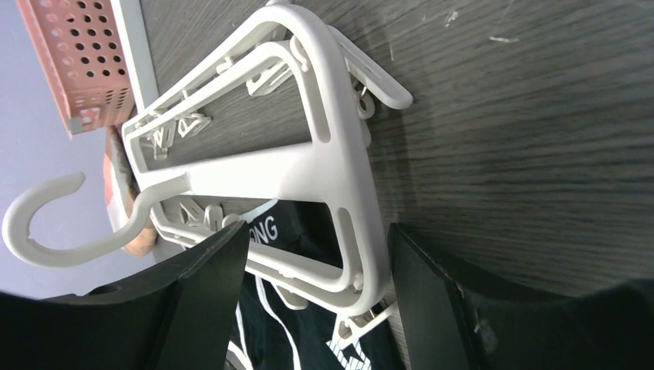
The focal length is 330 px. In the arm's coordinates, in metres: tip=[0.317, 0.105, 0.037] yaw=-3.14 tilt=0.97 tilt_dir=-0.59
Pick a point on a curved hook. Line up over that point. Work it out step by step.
Curved hook: at (46, 257)
Where the gripper would land: (358, 212)
Offset right in the picture ≈ -0.135 m
Offset up in the picture ≈ -0.042 m
Picture right, in the arm's axes = (cos(yaw), sin(yaw)) = (cos(-3.14), sin(-3.14)) = (-1.000, -0.002)
Picture up, in the arm's axes = (-sin(yaw), cos(yaw)) = (0.002, -1.000)
Move = offset right · picture right + offset up · picture up = -0.135 · (-1.000, -0.002) + (-0.042) · (0.002, -1.000) = (0.135, 0.042) m
Goal = tip + move = (0.317, 0.105) + (0.135, 0.042) = (0.452, 0.147) m
Length of the move = √(0.135² + 0.042²) = 0.141 m
Lined up before the move (within 0.02 m)? 0.141 ≥ 0.02, so no
